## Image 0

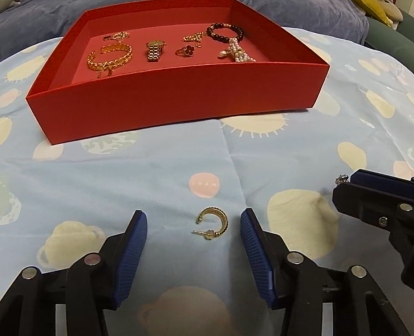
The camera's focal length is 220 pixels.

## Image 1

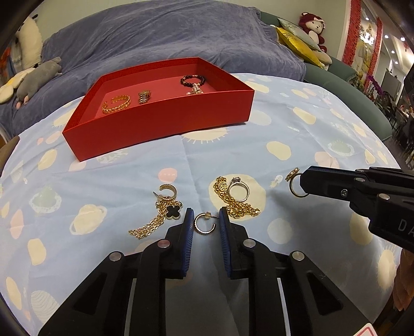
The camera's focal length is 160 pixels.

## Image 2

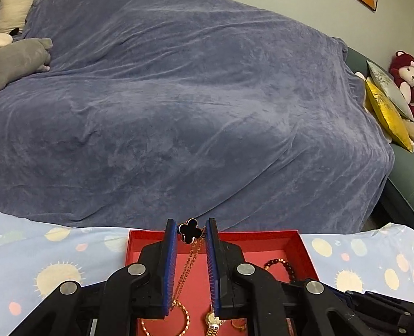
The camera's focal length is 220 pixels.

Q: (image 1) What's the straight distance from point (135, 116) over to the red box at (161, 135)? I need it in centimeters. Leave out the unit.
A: 4.0
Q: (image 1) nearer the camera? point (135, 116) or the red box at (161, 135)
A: point (135, 116)
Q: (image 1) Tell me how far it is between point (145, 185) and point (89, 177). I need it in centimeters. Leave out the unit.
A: 7.3
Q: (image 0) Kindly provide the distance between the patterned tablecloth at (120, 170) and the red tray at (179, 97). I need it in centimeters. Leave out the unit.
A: 6.4
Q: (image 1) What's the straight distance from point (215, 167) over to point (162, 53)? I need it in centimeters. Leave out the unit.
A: 78.3
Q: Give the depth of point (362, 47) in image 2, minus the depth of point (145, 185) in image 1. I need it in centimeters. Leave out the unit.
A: 115.0
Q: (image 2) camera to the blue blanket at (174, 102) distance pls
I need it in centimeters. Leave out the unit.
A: 71.6
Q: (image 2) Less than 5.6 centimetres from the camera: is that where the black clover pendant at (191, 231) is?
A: No.
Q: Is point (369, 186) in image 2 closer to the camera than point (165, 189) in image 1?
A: No.
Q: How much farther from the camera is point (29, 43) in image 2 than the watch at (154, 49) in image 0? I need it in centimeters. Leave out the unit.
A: 45.0
